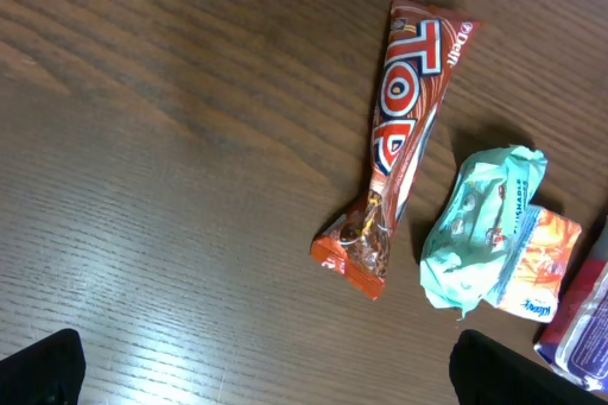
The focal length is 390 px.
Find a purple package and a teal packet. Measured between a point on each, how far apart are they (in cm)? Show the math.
Purple package: pixel (589, 345), depth ≈ 26.9 cm
Teal packet: pixel (475, 231), depth ≈ 24.6 cm
Gap in the image plane ≈ 12.4 cm
Depth gap = 26.9 - 24.6 = 2.3 cm
Total distance = √(gap in the image plane² + depth gap²) = √(12.4² + 2.3²) = 12.6 cm
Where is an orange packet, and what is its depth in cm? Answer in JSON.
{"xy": [431, 35], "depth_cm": 21.5}
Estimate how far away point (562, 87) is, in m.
0.268
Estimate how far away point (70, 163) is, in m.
0.222
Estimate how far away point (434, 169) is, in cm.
26.3
